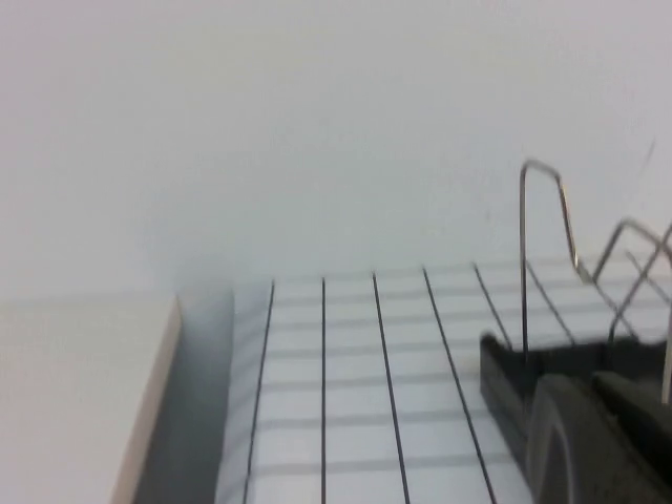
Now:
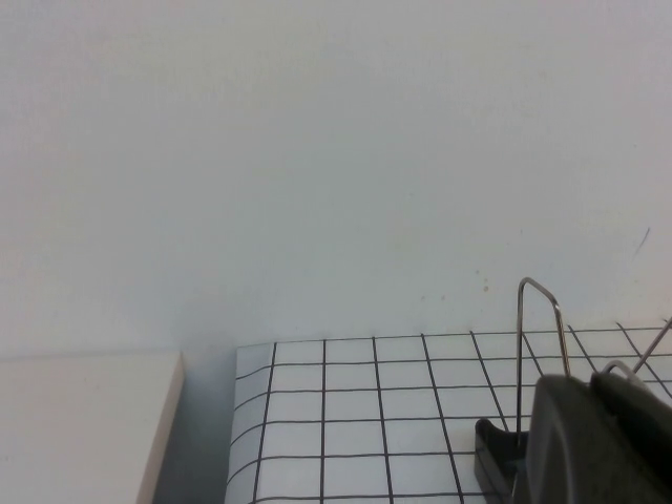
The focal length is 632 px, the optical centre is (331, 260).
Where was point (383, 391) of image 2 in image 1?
[385, 323]
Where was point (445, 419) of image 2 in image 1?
[450, 346]
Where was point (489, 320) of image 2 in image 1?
[492, 251]
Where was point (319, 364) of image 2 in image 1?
[319, 299]
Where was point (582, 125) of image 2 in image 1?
[581, 33]
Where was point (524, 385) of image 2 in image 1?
[530, 311]
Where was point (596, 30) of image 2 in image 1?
out of view
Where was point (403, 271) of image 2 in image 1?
[400, 202]
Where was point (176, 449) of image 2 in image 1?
[177, 402]
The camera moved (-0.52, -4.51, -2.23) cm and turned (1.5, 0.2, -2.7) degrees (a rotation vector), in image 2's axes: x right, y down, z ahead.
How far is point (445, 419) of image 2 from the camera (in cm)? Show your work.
In image 1: (450, 346)
Lens distortion: small
With the camera's turn undone = (450, 346) rotated by (-1.5, -0.2, 2.7) degrees = (444, 368)
Shift in y = 368 - 419 = -51 px
Pixels from centre = 368 - 260 = 108 px
Depth = (focal length × move down - pixels from centre × move ahead) / shift = (632 × (-4.51) - 108 × (-2.23)) / (-51) = (-2850.32 - (-240.84)) / (-51) = -2609.48 / (-51) = 51.2 cm
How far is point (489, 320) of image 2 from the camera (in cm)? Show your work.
In image 1: (492, 251)
Lens distortion: small
With the camera's turn undone = (492, 251) rotated by (-1.5, -0.2, 2.7) degrees = (490, 275)
Shift in y = 275 - 320 = -45 px
Pixels from centre = 275 - 260 = 15 px
Depth = (focal length × move down - pixels from centre × move ahead) / shift = (632 × (-4.51) - 15 × (-2.23)) / (-45) = (-2850.32 - (-33.45)) / (-45) = -2816.87 / (-45) = 62.6 cm
